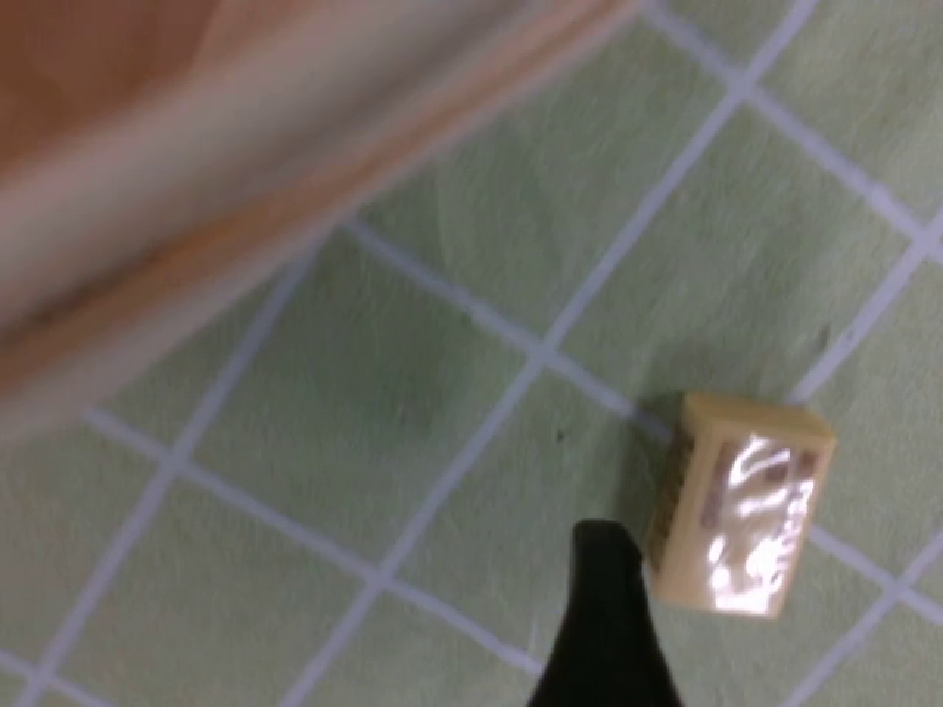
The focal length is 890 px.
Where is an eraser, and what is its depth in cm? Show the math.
Pixel: (747, 463)
Opposite edges: (710, 610), (764, 404)
Span in the image = √((764 − 710)² + (610 − 404)²) = 213 px
Physical span ≈ 3.5 cm
Depth = focal length × physical span / span in the image = 890 × 3.5 / 213 = 14.6 cm
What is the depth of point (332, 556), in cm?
16.2
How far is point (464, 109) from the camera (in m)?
0.141
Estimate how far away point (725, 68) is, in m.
0.143
